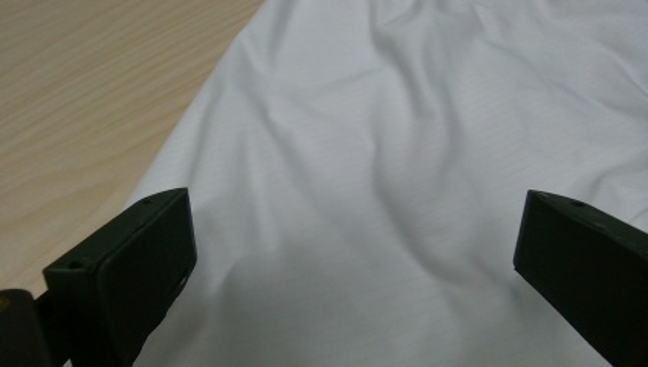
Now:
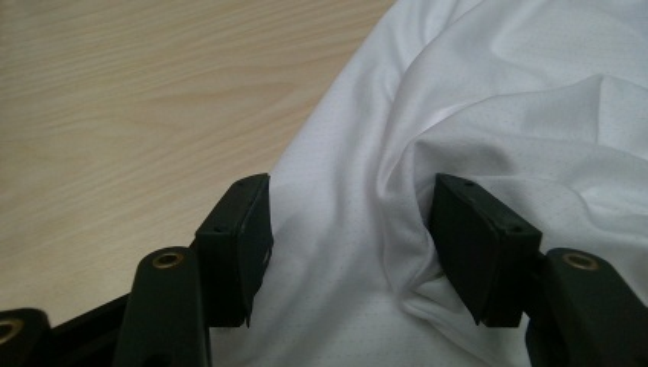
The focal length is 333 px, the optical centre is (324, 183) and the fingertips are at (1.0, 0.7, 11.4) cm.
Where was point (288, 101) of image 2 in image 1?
[110, 207]
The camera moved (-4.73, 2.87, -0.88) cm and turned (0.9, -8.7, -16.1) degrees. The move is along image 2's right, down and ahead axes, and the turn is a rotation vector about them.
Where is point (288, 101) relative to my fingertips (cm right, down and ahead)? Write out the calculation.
In image 1: (110, 207)
Lens distortion: small
Corrected for the turn = (110, 207) rotated by (-0.9, 8.7, 16.1) degrees = (176, 161)
Shift in x = 176 - 288 = -112 px
Pixels from centre = 176 - 324 = -148 px
Depth = (focal length × move right - pixels from centre × move ahead) / shift = (333 × (-4.73) - (-148) × (-0.88)) / (-112) = (-1575.09 - 130.24) / (-112) = -1705.33 / (-112) = 15.2 cm
Right of the camera = (x - centre x) × depth / focal length = (288 - 324) × 15.2 / 333 = -1.6 cm
Down from the camera = (y - centre y) × depth / focal length = (101 - 183) × 15.2 / 333 = -3.7 cm
Offset = (right, down, depth) - fingertips = (-1.6, -3.7, 15.2) - (1.0, 0.7, 11.4) = (-2.6, -4.4, 3.8) cm
Would closing now pinch that exact spot? no
